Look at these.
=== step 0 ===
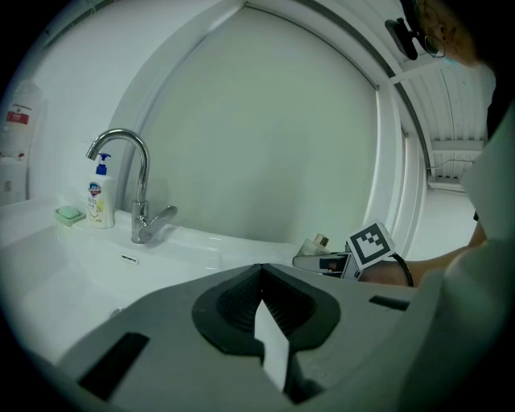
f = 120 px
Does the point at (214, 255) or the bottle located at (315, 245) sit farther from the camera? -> the point at (214, 255)
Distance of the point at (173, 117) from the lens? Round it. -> 39 cm
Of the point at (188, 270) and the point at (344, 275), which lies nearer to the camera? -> the point at (344, 275)
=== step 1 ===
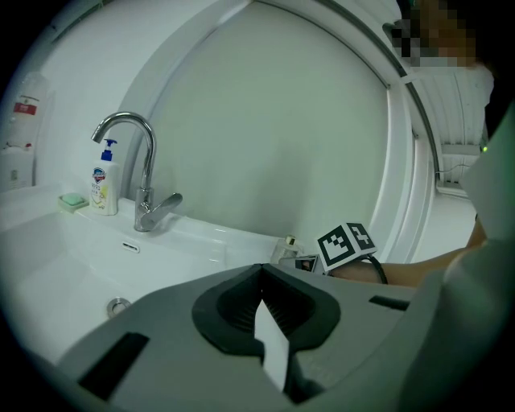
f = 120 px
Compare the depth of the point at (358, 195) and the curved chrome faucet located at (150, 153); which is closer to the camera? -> the curved chrome faucet located at (150, 153)
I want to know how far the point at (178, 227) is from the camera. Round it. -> 31 cm
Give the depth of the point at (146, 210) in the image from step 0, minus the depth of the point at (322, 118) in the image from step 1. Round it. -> -28 cm
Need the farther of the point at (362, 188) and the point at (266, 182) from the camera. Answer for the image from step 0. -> the point at (362, 188)
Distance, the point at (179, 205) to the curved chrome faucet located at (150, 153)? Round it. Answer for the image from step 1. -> 27 cm
